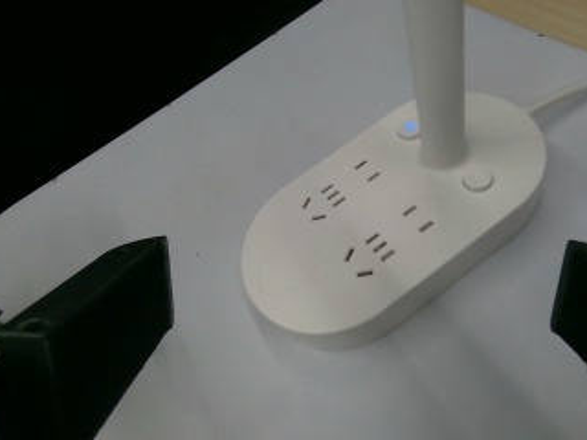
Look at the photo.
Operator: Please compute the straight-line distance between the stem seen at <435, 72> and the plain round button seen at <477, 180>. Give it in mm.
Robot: 64
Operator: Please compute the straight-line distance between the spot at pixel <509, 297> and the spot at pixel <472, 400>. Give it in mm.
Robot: 53
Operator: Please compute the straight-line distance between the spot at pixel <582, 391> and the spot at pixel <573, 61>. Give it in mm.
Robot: 213
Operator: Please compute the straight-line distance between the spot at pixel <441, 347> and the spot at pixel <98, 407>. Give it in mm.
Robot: 163
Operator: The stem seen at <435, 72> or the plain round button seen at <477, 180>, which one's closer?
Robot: stem
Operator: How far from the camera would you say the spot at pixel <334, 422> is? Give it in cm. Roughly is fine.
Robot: 19
